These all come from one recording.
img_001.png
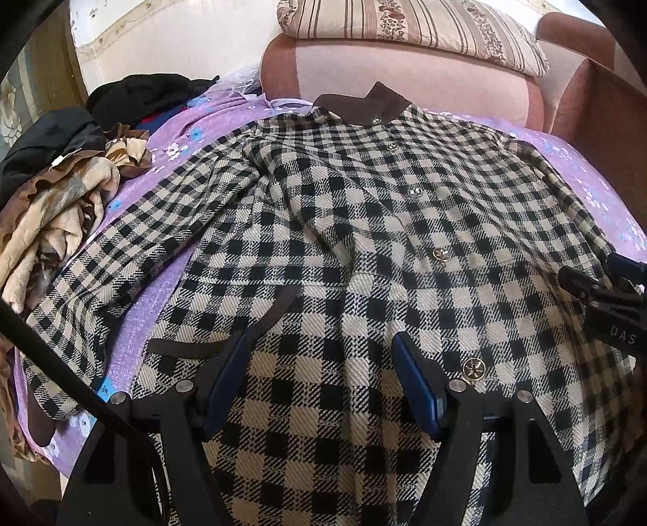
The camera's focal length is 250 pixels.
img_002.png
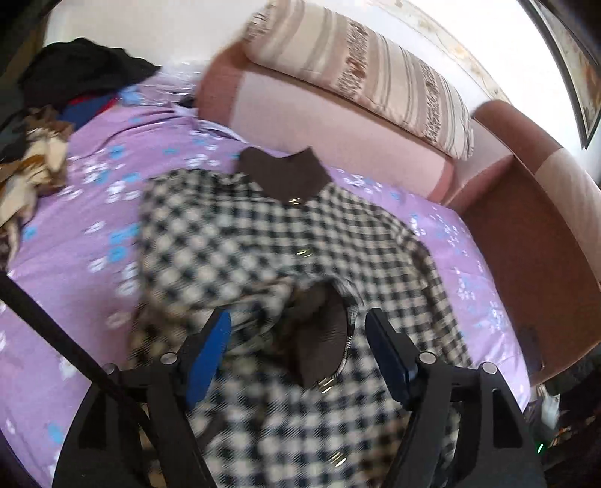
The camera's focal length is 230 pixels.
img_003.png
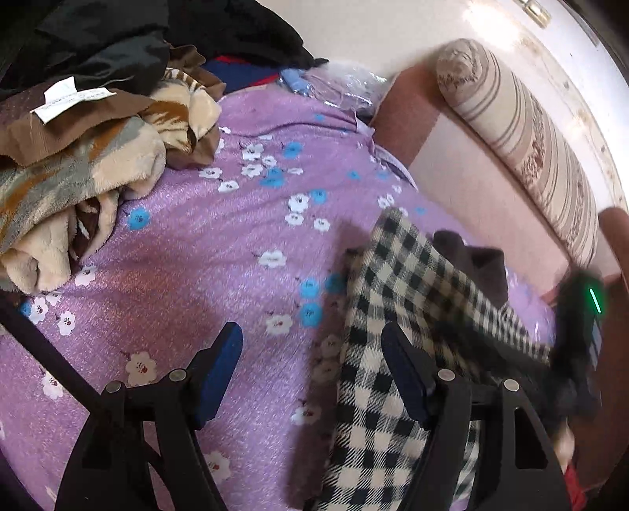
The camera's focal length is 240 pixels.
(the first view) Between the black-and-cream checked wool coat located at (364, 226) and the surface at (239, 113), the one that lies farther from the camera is the surface at (239, 113).
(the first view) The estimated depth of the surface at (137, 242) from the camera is 20.9 cm.
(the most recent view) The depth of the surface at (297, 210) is 25.4 cm.
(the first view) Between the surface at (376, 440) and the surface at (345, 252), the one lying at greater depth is the surface at (345, 252).
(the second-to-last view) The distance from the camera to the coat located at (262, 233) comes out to 31.8 cm.
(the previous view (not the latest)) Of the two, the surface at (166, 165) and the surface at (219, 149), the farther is the surface at (219, 149).
